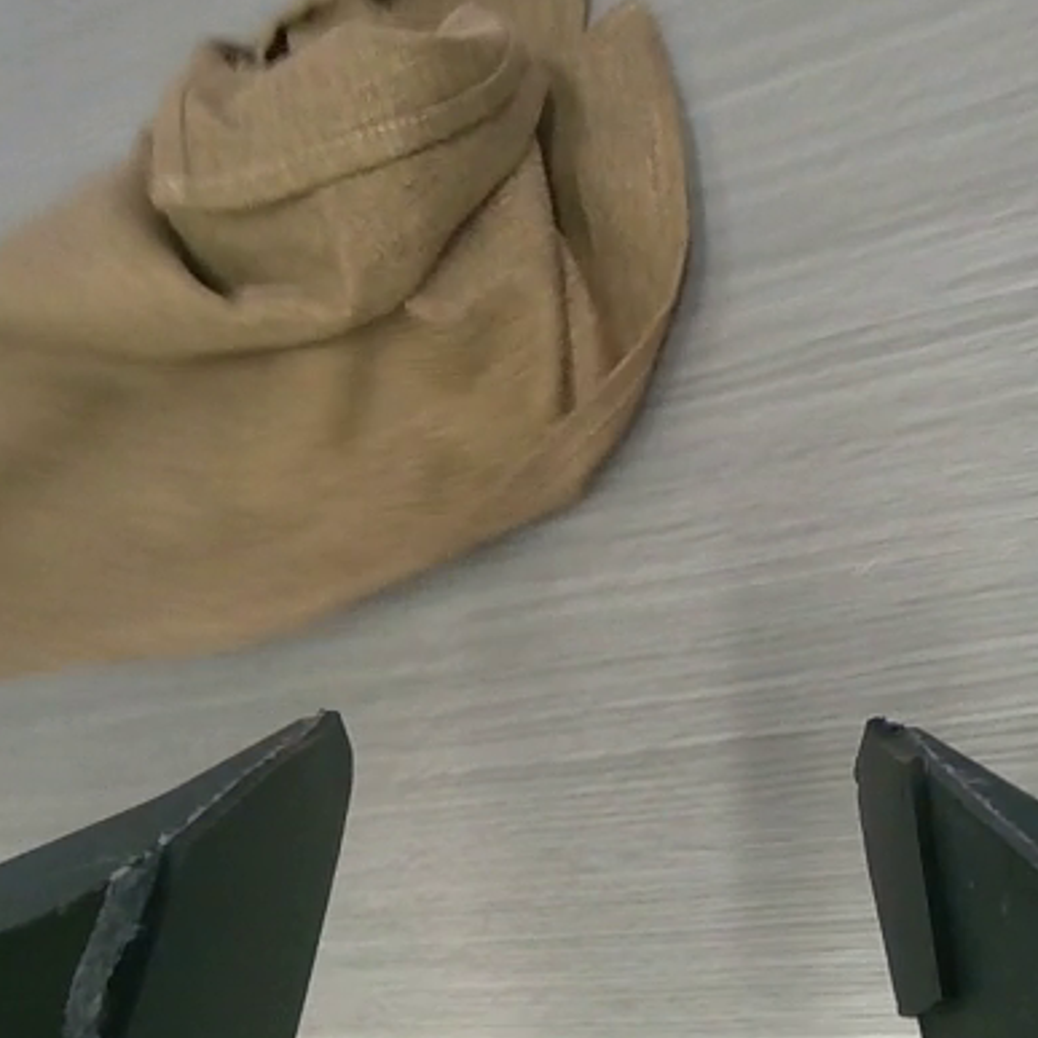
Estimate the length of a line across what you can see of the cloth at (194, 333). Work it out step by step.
Physical size ~ 17.8 cm
Edges: (120, 168), (321, 616)
Size in the image = sqrt((321 - 120)**2 + (616 - 168)**2) = 491 px
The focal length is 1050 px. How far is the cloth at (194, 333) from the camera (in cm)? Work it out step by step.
Depth = focal length * physical size / size in the image = 1050 * 17.8 / 491 = 38.1 cm
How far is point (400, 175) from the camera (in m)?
0.31
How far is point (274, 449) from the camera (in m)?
0.39
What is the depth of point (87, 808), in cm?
39.3
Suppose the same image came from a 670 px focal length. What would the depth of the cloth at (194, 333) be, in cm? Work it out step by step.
Depth = focal length * physical size / size in the image = 670 * 17.8 / 491 = 24.3 cm
